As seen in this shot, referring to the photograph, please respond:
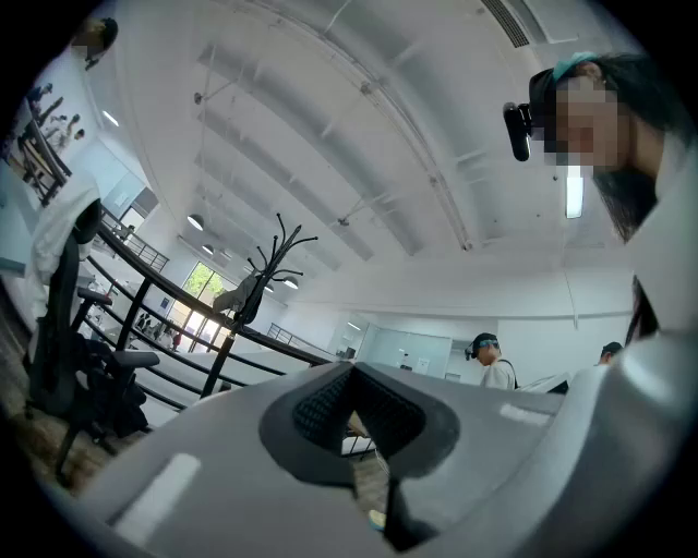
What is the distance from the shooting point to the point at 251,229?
473.4cm

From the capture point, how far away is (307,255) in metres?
5.11

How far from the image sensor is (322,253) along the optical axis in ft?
16.44

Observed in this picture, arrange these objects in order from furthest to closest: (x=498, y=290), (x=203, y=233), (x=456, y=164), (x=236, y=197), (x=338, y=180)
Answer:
(x=203, y=233)
(x=236, y=197)
(x=338, y=180)
(x=498, y=290)
(x=456, y=164)

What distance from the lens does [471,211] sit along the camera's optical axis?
2.00 metres

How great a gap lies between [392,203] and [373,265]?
6.018 feet

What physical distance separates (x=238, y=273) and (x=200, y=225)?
10.070ft

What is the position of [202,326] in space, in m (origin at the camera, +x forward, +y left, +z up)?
(5.036, 5.794, -1.798)

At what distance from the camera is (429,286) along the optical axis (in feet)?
9.28

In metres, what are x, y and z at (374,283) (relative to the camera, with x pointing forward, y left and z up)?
(3.877, -0.579, -0.078)

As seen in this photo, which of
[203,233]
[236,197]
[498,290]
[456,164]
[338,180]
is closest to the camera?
[456,164]

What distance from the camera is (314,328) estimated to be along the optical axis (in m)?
4.79

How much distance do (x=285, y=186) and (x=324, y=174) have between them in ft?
3.32

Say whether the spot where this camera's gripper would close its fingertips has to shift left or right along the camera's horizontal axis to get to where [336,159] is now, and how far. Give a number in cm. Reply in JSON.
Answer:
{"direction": "left", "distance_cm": 23.4}

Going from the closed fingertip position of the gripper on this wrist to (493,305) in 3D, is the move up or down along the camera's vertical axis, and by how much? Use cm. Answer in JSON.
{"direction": "down", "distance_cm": 29.5}

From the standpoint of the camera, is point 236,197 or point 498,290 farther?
point 236,197

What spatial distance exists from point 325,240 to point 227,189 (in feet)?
10.25

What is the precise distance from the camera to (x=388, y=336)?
4894 mm

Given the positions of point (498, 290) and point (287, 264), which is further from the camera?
point (287, 264)

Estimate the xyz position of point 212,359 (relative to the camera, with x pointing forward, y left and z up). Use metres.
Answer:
(1.855, 2.024, -1.154)

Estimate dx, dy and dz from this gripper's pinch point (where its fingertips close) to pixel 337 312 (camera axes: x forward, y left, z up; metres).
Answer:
(4.400, 0.363, -0.829)

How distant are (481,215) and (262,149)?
4.17m

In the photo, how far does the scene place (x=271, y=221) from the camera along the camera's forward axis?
425.4 centimetres

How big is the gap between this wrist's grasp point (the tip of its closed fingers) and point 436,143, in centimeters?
235.3

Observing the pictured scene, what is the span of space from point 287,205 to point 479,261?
4296 mm

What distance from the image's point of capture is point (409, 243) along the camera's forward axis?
3.36 meters
